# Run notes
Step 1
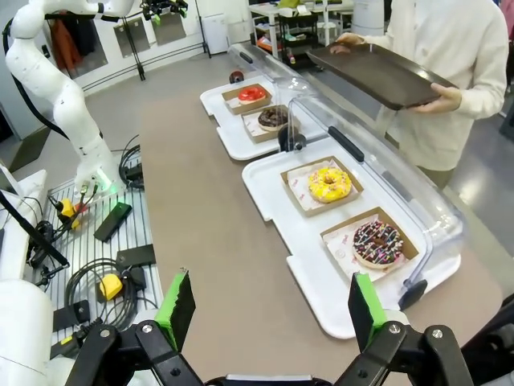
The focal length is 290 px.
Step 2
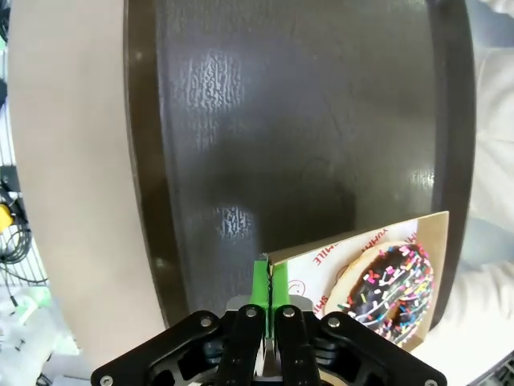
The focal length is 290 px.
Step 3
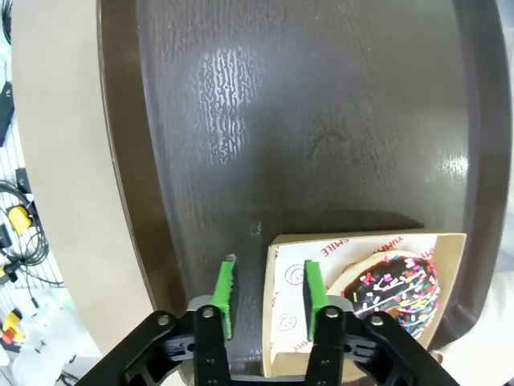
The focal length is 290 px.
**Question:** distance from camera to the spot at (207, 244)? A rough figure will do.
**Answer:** About 0.43 metres from the camera.

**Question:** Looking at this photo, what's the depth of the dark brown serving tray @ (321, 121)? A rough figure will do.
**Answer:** 0.39 metres.

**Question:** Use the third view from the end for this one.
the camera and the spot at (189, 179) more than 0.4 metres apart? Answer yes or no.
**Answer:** yes

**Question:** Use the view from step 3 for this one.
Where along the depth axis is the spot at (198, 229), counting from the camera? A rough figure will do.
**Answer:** The depth is 0.43 metres.

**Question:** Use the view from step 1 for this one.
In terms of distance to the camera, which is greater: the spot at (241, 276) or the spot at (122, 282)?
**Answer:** I'd go with the spot at (122, 282).

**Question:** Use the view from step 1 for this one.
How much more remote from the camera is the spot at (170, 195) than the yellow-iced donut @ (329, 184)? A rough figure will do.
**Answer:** 0.10 metres farther.

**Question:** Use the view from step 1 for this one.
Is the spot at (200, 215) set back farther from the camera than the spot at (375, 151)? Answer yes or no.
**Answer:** yes

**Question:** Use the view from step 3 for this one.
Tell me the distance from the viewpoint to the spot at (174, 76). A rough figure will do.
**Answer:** Depth: 0.36 metres.

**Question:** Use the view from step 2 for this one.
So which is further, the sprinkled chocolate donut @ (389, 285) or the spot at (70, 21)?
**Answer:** My answer is the spot at (70, 21).

